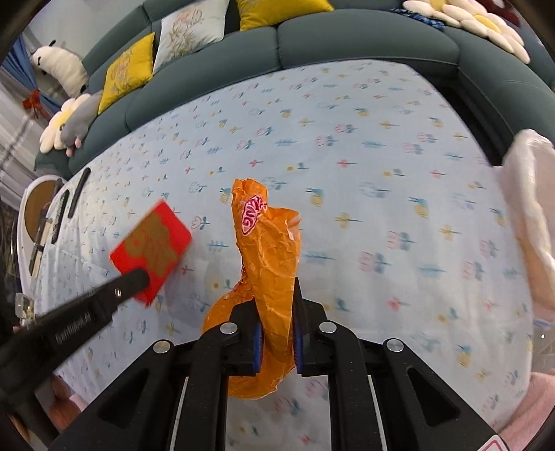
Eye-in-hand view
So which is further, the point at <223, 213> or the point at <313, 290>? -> the point at <223, 213>
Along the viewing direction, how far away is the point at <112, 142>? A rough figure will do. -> 77 centimeters
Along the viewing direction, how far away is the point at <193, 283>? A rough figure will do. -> 20 centimeters
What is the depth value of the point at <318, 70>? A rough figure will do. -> 30 centimeters
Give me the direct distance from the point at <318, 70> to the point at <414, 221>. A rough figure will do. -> 30 centimeters
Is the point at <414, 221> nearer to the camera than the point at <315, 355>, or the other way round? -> the point at <315, 355>
